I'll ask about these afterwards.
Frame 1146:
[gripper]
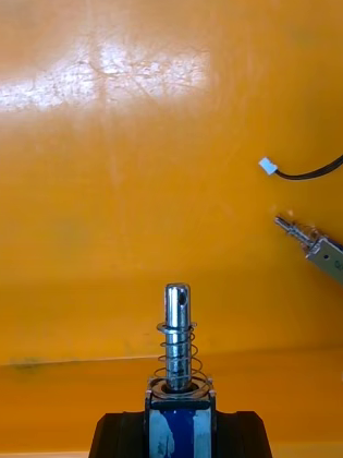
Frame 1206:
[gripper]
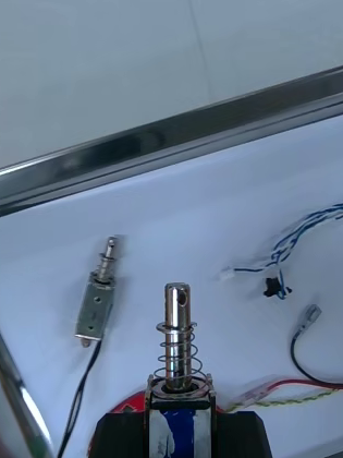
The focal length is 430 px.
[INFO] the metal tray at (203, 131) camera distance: 182 mm.
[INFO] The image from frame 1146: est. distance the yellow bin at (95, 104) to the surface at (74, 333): 132 mm.
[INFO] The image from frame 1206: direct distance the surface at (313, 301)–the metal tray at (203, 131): 123 mm.
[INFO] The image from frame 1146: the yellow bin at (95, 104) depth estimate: 215 mm.
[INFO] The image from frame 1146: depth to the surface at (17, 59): 212 mm.
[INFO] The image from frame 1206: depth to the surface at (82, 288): 222 mm.
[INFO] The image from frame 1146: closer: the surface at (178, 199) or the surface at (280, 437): The surface at (280, 437).
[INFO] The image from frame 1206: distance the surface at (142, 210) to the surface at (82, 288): 51 mm.
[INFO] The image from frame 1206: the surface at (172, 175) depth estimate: 214 mm.
